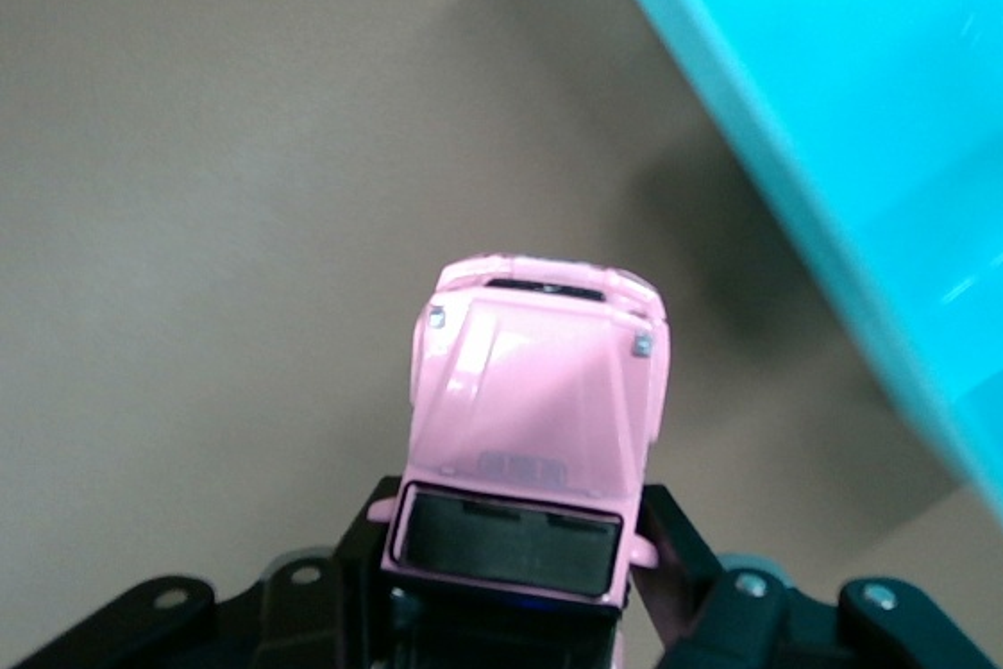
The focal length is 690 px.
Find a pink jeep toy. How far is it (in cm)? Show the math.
Location: (542, 356)
Endpoints: (505, 591), (550, 261)
Size in pixels = √((550 − 505)² + (591 − 261)²) = 333 px
True size ≈ 6.6 cm
Distance from the camera = focal length × true size / size in pixels = 690 × 6.6 / 333 = 13.7 cm
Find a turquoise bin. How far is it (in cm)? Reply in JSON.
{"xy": [900, 15], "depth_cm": 29.3}
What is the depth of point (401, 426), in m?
0.321
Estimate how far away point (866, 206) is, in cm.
31.2
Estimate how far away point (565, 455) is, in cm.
13.1
